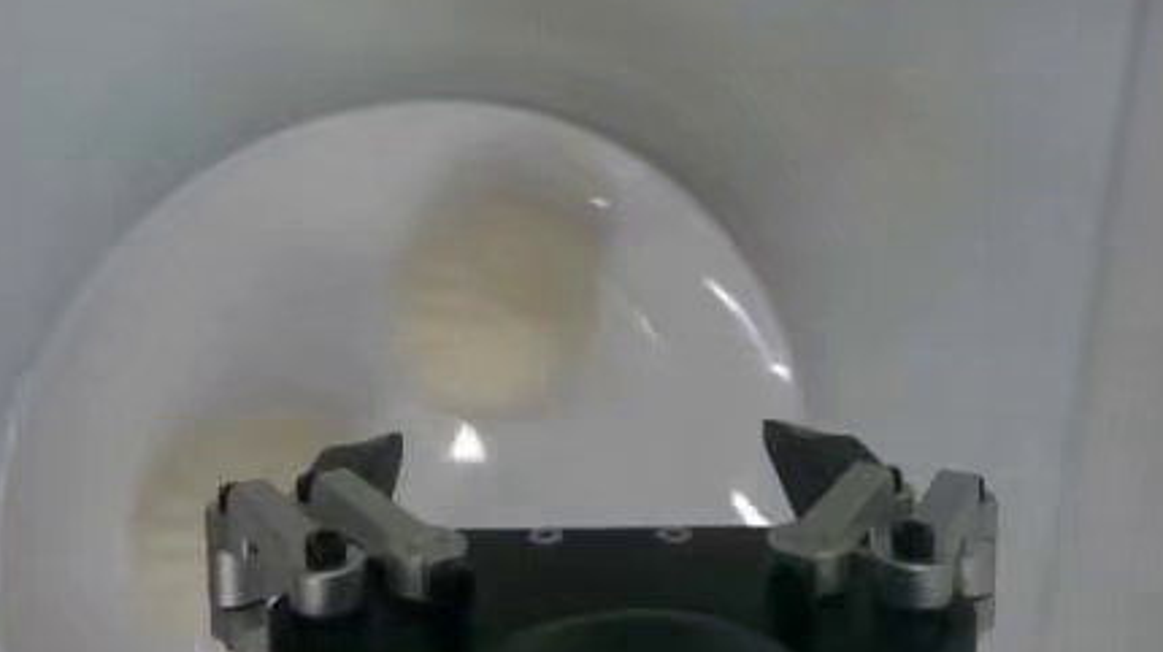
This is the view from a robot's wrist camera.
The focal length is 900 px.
the white plate seen at (225, 328)–the smooth round bun seen at (501, 263) distance: 105 mm
grip width for the smooth round bun seen at (501, 263): 78 mm
the smooth round bun seen at (501, 263) distance from lens: 352 mm
